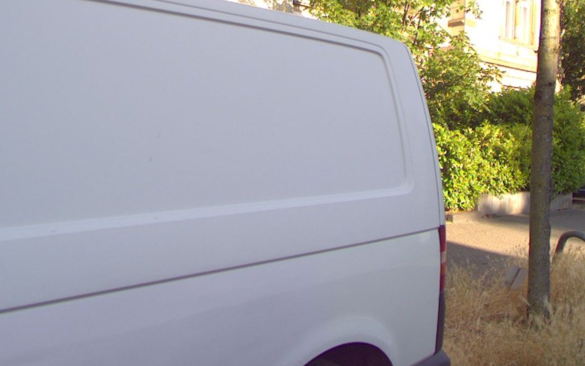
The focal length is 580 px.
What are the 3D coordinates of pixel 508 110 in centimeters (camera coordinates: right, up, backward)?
(525, 170, -1405)

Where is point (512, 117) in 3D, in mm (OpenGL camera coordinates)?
(5329, 1524, -14013)

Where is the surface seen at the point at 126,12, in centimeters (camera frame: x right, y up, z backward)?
(-48, 47, -165)

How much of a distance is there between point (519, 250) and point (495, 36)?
51.9 ft

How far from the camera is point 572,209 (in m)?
13.0

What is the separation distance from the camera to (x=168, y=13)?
1.75m

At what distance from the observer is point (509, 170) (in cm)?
1192

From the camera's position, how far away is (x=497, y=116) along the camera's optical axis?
13927 millimetres

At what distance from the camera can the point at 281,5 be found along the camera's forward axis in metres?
2.04

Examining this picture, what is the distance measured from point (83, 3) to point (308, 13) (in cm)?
92

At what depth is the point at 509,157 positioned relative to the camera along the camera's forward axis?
38.6 ft

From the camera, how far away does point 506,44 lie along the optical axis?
22.4 meters

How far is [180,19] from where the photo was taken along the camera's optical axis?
5.53ft

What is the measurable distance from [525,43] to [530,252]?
17743 mm

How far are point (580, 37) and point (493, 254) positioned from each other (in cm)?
2197

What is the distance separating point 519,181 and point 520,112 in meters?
2.36

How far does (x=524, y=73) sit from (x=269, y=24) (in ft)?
77.9

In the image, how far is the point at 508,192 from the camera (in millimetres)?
12086
